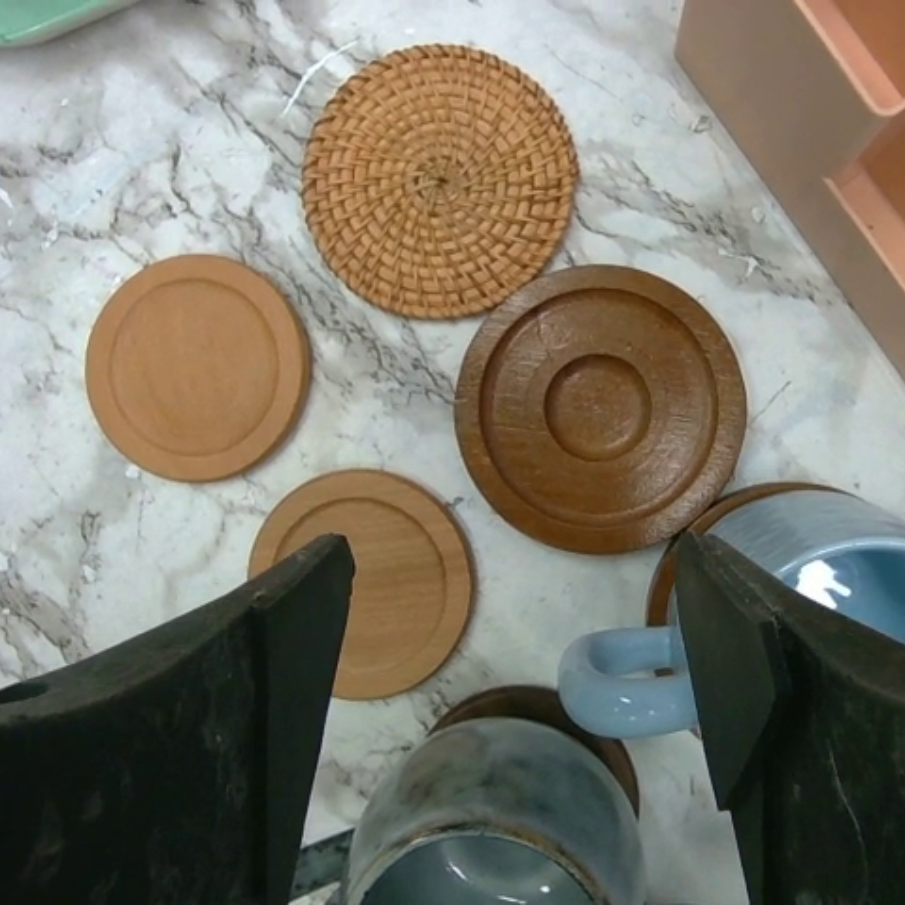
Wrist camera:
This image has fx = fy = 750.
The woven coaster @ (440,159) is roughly 11 cm across.
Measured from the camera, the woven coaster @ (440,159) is 29 cm away.
